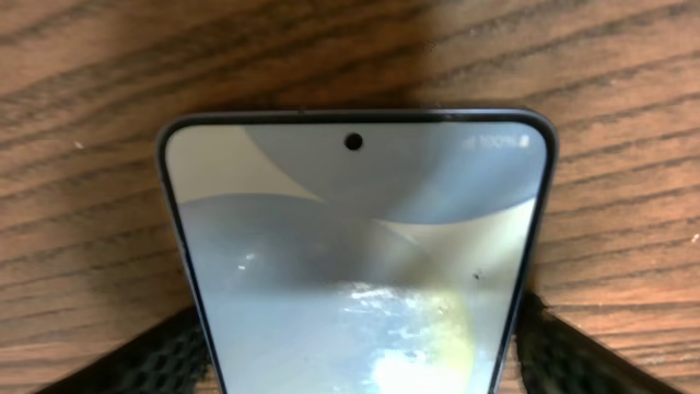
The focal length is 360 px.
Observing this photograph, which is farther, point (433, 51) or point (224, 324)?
point (224, 324)

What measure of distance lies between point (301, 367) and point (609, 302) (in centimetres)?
8.3

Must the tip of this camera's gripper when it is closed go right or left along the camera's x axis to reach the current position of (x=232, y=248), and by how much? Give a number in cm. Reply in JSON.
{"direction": "left", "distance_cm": 2.5}

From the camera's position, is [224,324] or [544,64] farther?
[224,324]

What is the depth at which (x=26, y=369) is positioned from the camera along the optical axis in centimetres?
10.5

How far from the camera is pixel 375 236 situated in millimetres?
77

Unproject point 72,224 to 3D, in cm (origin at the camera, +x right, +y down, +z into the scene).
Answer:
(-6.5, 0.6, 8.2)

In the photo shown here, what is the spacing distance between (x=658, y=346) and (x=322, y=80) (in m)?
0.119

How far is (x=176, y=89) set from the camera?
0.069 meters

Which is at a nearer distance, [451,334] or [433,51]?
[433,51]

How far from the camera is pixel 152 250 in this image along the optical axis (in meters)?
0.085

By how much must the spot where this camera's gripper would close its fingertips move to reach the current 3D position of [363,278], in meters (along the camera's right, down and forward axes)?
(0.004, -0.015, -0.014)

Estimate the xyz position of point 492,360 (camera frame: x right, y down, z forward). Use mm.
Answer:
(37, 43, 93)

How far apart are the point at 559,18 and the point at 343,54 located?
0.039m

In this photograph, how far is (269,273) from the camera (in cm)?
8.1

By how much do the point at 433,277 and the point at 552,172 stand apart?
0.113 ft

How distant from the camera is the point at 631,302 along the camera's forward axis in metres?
0.093

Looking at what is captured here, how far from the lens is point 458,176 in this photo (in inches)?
2.83

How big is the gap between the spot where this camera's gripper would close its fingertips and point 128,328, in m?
0.061

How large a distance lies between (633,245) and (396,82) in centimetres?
7.1

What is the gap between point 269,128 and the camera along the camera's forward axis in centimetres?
6.8

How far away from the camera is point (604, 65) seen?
0.067 metres

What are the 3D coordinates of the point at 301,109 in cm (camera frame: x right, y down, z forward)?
(-1.0, -1.7, 7.0)
